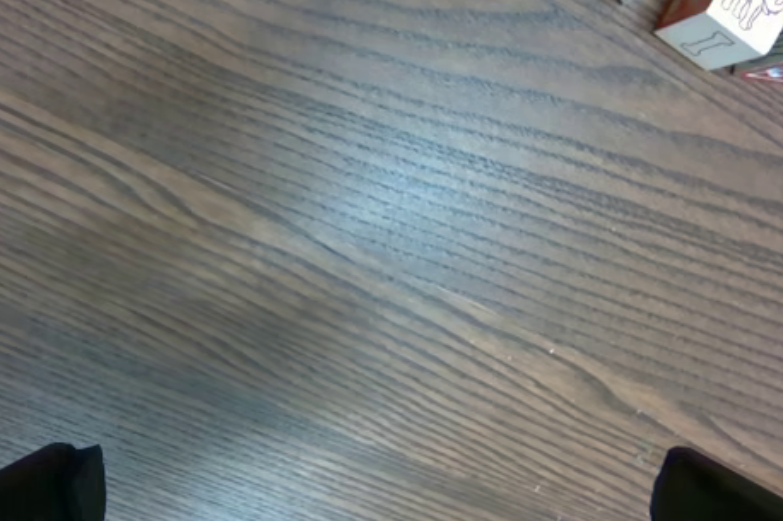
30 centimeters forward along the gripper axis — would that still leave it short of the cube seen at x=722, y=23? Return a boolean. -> False
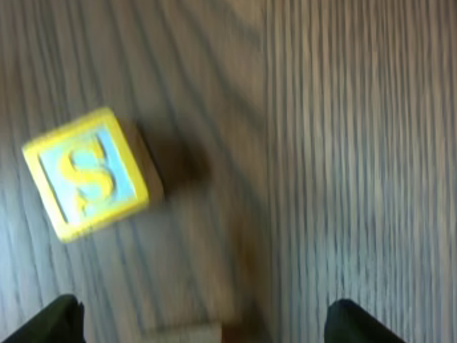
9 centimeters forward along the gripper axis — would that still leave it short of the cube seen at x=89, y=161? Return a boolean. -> False
